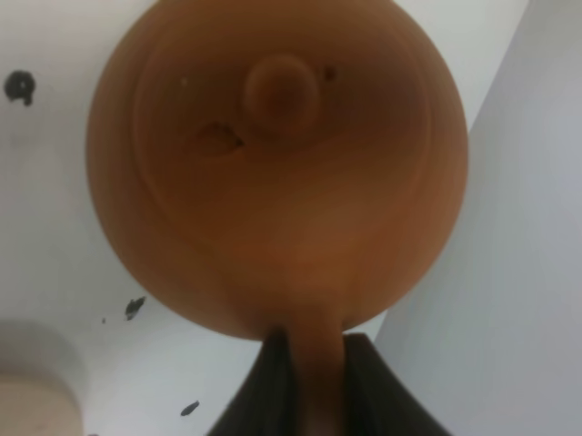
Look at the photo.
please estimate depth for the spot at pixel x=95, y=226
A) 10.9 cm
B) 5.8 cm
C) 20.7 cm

C

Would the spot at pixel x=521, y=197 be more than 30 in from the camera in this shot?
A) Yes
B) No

B

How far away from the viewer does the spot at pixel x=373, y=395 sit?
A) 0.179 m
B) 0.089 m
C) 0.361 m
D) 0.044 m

B

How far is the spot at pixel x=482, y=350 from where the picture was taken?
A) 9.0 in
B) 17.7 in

B

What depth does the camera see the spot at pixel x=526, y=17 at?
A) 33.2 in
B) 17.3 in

B

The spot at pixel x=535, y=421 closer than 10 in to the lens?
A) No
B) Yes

A

